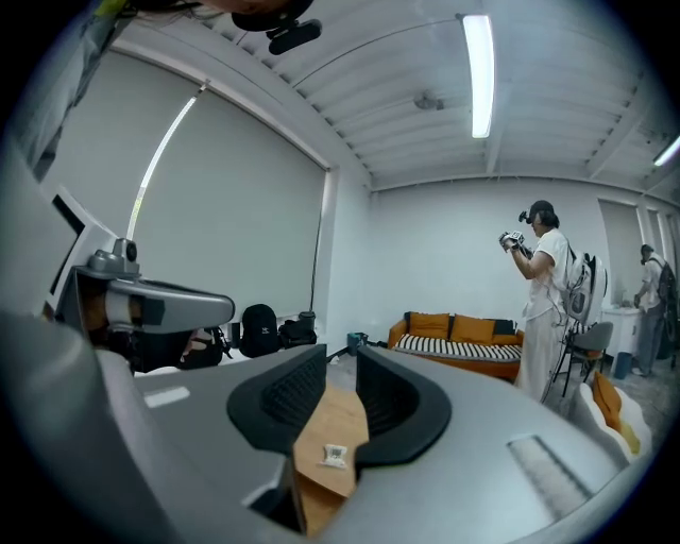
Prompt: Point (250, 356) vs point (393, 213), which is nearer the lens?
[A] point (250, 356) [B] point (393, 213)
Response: [A] point (250, 356)

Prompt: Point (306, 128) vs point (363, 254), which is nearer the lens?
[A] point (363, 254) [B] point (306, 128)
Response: [B] point (306, 128)

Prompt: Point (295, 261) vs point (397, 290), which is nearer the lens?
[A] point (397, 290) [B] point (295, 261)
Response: [B] point (295, 261)

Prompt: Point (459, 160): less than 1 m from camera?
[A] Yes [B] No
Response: [B] No

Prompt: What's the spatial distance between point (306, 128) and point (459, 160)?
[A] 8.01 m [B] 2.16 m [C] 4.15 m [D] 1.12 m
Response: [B] 2.16 m

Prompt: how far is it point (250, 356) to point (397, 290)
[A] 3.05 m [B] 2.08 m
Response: [B] 2.08 m

